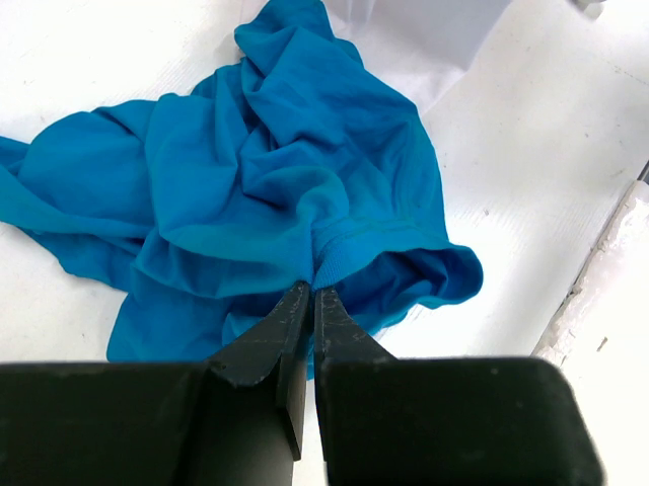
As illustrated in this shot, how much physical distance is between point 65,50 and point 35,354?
253 mm

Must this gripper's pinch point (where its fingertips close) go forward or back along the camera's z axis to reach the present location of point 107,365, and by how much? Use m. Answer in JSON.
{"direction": "back", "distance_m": 0.116}

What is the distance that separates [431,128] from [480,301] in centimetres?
17.3

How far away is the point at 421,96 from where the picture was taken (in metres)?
0.385

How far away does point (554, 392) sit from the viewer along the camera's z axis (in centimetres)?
3.2

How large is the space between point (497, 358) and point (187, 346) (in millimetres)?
296

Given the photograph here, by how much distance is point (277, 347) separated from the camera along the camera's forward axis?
86 mm

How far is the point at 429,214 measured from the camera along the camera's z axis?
34.6 cm

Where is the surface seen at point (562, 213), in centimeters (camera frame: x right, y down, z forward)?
(23.9, -3.6, 39.9)

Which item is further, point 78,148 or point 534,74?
point 534,74

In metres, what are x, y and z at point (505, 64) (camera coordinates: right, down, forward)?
(0.185, -0.192, 0.409)

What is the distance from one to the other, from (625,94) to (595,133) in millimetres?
63

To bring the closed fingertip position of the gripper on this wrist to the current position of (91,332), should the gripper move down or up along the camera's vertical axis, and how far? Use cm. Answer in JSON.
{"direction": "down", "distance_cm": 5.0}

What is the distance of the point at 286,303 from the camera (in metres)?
0.119

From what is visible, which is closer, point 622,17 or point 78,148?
point 78,148

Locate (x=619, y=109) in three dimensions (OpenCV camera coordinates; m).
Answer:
(0.318, -0.152, 0.428)

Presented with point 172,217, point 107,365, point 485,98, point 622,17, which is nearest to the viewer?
point 107,365

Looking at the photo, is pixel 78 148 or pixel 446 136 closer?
pixel 78 148

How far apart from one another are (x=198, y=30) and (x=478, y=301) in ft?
1.173

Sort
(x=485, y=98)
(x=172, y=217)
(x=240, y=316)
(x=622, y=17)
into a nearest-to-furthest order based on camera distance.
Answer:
(x=172, y=217), (x=240, y=316), (x=485, y=98), (x=622, y=17)

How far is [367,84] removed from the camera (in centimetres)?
33.6

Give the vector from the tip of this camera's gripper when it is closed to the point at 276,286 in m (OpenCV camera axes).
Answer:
(-0.022, 0.004, 0.068)

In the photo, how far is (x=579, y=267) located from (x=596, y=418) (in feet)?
0.478

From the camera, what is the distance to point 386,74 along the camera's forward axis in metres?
0.380

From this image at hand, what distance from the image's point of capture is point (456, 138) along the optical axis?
1.275ft

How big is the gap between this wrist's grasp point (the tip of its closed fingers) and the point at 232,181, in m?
0.159

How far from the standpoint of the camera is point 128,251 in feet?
1.030
